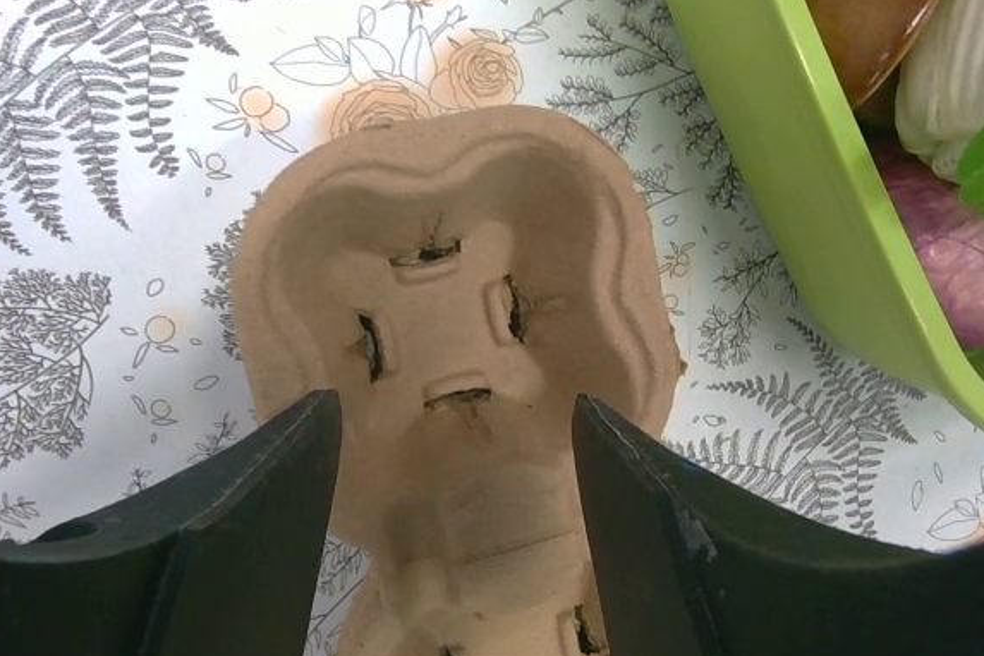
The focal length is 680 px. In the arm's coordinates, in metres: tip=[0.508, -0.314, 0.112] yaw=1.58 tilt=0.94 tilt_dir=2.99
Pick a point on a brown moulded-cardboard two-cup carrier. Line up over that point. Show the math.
Brown moulded-cardboard two-cup carrier: at (450, 272)
Where the gripper would land: (417, 396)
Gap right in the picture ≈ 0.008 m
Gap up in the picture ≈ 0.038 m
Picture right, in the arm's axes = (cos(yaw), sin(yaw)) = (cos(1.58), sin(1.58)) = (-0.009, 1.000)
Picture up, in the arm's axes = (-sin(yaw), cos(yaw)) = (-1.000, -0.009)
Move = gap right · picture right + gap up · picture up = 0.008 · (-0.009, 1.000) + 0.038 · (-1.000, -0.009) = (-0.038, 0.008) m
Goal = tip + move = (0.508, -0.314) + (-0.038, 0.008) = (0.470, -0.306) m
Distance to move = √((-0.038)² + 0.008²) = 0.039 m
Lined up already (within 0.02 m)? 0.039 ≥ 0.02, so no
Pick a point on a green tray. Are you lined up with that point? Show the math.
Green tray: at (747, 35)
Where the gripper would land: (417, 396)
Gap right in the picture ≈ 0.090 m
Gap up in the picture ≈ 0.106 m
Picture right, in the arm's axes = (cos(yaw), sin(yaw)) = (cos(1.58), sin(1.58)) = (-0.009, 1.000)
Picture up, in the arm's axes = (-sin(yaw), cos(yaw)) = (-1.000, -0.009)
Move = gap right · picture right + gap up · picture up = 0.090 · (-0.009, 1.000) + 0.106 · (-1.000, -0.009) = (-0.107, 0.089) m
Goal = tip + move = (0.508, -0.314) + (-0.107, 0.089) = (0.401, -0.225) m
Distance to move = √((-0.107)² + 0.089²) = 0.139 m
Lined up (within 0.02 m)? 0.139 ≥ 0.02, so no
